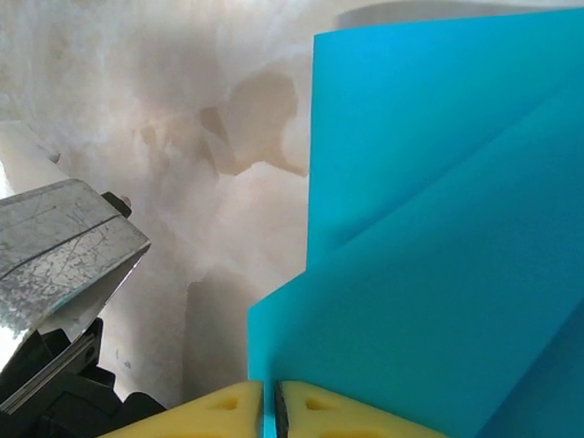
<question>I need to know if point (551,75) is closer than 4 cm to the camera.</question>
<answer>nope</answer>
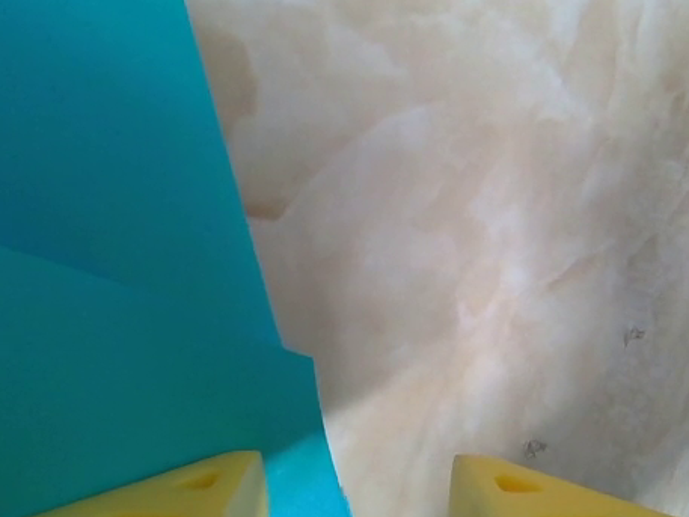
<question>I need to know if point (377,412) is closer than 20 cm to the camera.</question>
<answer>yep</answer>
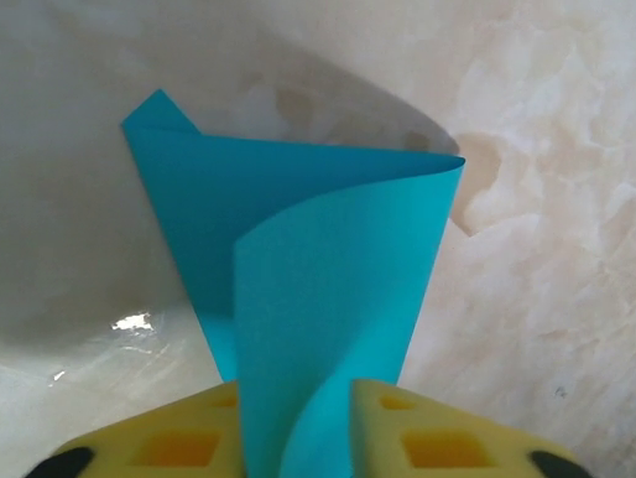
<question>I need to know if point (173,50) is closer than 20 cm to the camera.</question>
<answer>yep</answer>
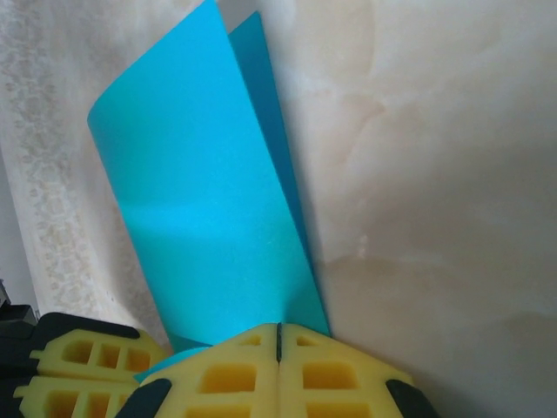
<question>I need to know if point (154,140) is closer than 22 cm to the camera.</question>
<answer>yep</answer>
